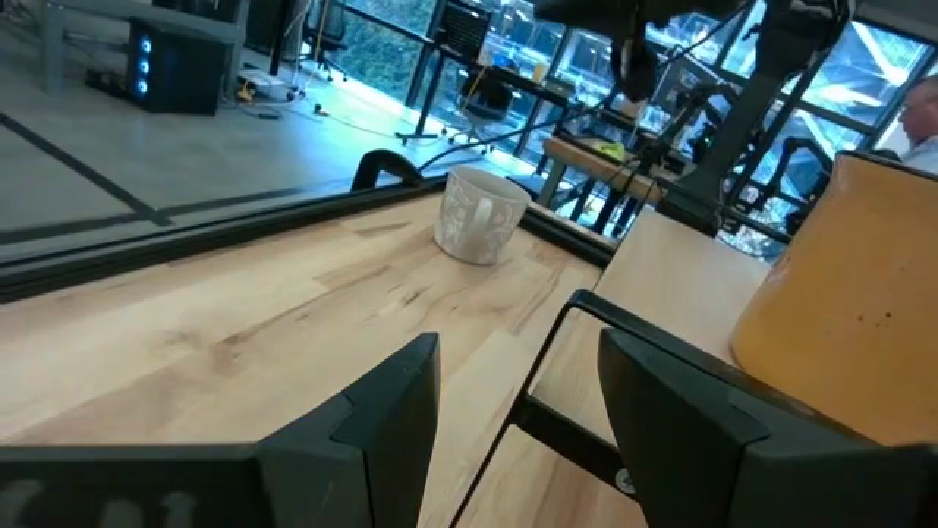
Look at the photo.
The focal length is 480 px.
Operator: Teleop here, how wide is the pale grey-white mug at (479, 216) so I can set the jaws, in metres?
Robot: 0.093 m
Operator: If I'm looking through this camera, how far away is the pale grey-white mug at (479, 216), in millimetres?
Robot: 534 mm
